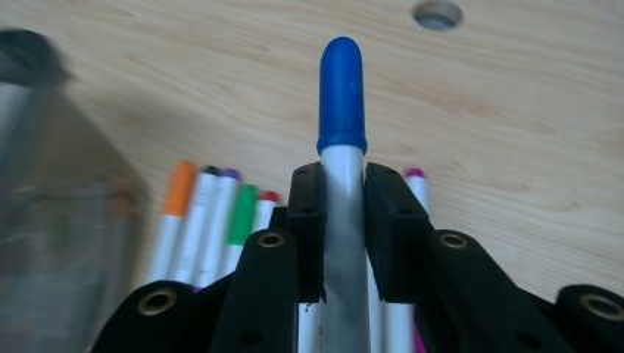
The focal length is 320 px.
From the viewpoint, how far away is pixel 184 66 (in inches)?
12.55

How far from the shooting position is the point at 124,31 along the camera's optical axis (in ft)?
1.154

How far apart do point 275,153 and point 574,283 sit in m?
0.225

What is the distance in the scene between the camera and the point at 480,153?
0.250 m

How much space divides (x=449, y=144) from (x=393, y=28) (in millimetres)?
142

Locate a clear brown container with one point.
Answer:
(66, 221)

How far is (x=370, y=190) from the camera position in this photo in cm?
9.6

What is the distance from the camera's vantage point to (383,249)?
8.1cm

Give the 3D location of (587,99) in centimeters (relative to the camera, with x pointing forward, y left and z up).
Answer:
(26.5, -23.0, 6.4)

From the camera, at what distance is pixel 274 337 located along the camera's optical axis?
4.8 cm

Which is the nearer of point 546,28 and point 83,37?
point 546,28

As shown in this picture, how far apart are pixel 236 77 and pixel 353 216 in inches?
9.94

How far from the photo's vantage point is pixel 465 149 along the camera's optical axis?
253mm

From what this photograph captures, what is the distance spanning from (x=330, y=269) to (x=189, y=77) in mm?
283

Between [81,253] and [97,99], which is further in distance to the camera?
[97,99]

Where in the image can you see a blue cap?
(342, 100)

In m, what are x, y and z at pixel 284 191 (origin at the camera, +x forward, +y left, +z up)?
(0.248, 0.021, -0.012)

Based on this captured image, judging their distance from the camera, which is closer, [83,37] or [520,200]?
[520,200]

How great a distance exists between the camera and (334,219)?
95mm
